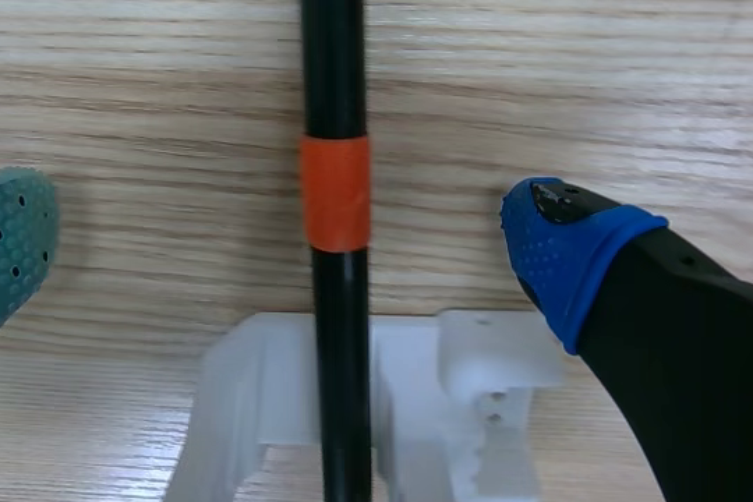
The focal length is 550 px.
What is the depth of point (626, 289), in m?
0.079
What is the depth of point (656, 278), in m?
0.073
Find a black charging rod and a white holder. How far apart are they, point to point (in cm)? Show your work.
Black charging rod: at (332, 56), depth ~ 9.2 cm
White holder: at (413, 405), depth ~ 12.3 cm
Difference in the image plane ~ 7.4 cm
Depth difference = 12.3 - 9.2 = 3.1 cm
Straight-line distance = sqrt(difference in the image plane**2 + depth difference**2) = sqrt(7.4**2 + 3.1**2) = 8.0 cm
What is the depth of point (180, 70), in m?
0.121
